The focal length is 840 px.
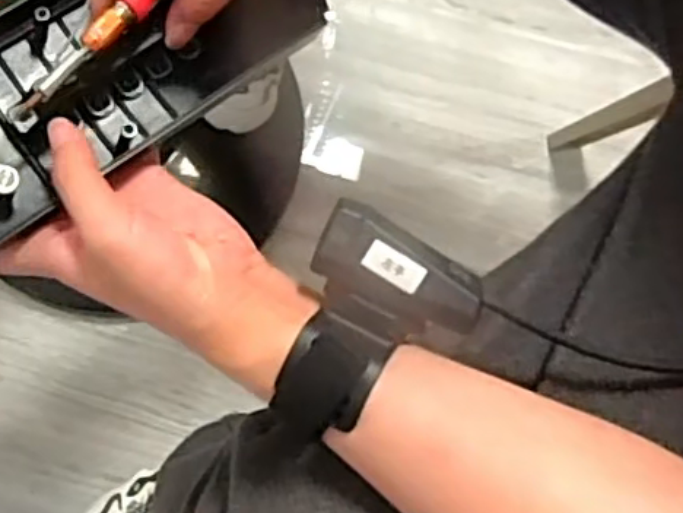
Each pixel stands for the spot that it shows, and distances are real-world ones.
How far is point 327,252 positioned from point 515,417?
9.6 cm

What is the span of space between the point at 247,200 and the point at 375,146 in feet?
0.524

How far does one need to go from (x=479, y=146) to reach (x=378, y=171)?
4.57 inches

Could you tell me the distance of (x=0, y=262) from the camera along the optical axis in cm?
35.6

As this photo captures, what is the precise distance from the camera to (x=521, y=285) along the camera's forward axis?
1.399 feet

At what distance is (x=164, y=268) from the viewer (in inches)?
13.34

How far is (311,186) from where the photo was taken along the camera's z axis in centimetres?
93.2

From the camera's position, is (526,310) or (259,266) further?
(526,310)

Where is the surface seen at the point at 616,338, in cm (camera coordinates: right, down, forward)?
(11.6, 3.4, 40.4)

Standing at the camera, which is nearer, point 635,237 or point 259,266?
point 259,266

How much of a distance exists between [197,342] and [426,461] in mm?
99

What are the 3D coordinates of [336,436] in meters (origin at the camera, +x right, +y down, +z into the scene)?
(-0.004, 0.072, 0.356)

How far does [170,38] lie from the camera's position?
375 mm

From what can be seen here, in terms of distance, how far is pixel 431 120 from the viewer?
98.0cm

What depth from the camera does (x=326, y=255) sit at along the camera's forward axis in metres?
0.359

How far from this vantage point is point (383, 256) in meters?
0.358

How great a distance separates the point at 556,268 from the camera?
1.412ft

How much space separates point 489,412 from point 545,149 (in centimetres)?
68.3

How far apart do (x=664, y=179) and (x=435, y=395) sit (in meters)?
0.159

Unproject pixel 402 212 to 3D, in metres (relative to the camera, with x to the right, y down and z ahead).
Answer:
(0.062, -0.049, 0.955)
